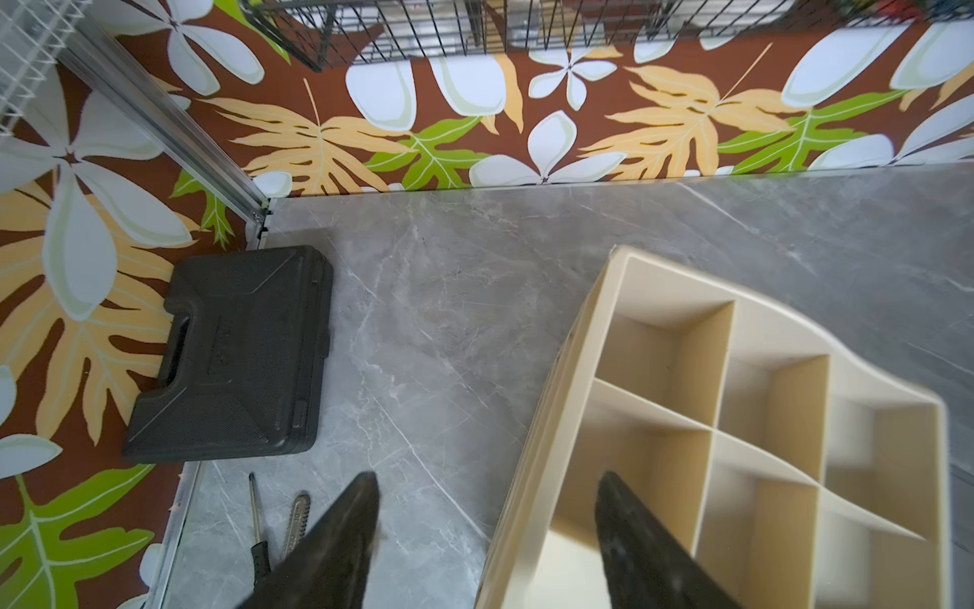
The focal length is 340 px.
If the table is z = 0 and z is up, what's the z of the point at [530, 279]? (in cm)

0.0 cm

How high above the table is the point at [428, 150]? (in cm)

5.5 cm

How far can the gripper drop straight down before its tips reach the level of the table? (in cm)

31.4 cm

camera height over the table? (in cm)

42.1 cm

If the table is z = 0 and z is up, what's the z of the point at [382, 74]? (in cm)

16.3 cm

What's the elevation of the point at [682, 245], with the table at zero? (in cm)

0.0 cm

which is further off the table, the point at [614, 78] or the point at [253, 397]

the point at [614, 78]

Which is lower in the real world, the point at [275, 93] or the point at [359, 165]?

the point at [359, 165]

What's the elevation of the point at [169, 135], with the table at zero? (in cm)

13.5 cm

